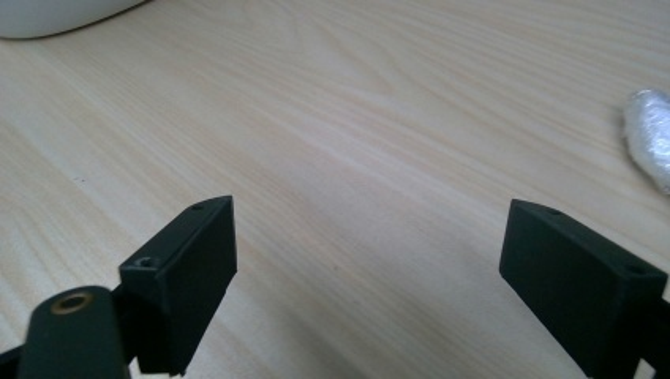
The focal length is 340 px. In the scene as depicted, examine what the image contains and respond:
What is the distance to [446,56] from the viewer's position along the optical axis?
7.46 inches

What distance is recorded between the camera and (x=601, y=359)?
0.067m

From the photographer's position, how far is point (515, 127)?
16.5 centimetres

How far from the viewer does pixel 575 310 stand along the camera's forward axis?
7.3 centimetres

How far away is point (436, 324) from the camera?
122 mm

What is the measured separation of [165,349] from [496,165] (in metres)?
0.145

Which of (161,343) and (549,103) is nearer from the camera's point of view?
(161,343)

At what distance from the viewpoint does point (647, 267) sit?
0.064 m

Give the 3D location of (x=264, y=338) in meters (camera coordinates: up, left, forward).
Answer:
(-0.052, 0.024, 0.121)

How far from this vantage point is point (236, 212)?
144mm

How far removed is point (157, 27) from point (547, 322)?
0.235m

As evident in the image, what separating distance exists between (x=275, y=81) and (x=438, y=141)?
0.291 feet

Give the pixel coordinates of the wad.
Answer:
[648, 138]

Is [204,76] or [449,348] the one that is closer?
[449,348]

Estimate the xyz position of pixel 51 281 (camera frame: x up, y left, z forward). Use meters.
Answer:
(-0.035, 0.107, 0.129)

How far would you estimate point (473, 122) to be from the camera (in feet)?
0.546

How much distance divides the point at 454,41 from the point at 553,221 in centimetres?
14.9

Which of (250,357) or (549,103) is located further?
(549,103)
